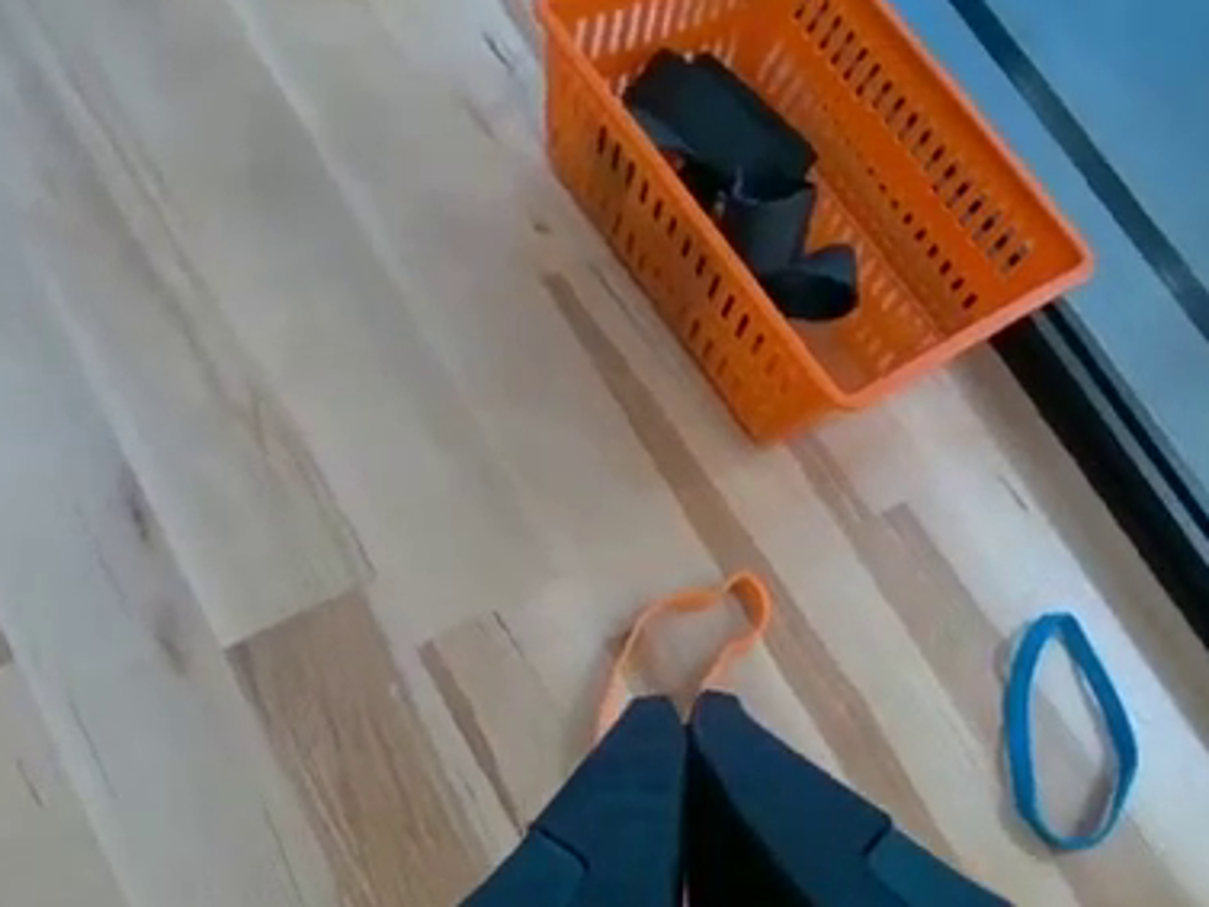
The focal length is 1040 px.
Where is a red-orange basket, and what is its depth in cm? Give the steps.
Position in the image: (742, 145)
Opposite edges: (630, 267), (925, 52)
Apparent size = √((925 − 630)² + (267 − 52)²) = 365 px
Real size ≈ 11.6 cm
Depth = focal length × real size / apparent size = 1040 × 11.6 / 365 = 33.1 cm
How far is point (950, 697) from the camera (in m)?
0.314
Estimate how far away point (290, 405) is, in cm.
29.2
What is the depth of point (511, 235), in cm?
33.2
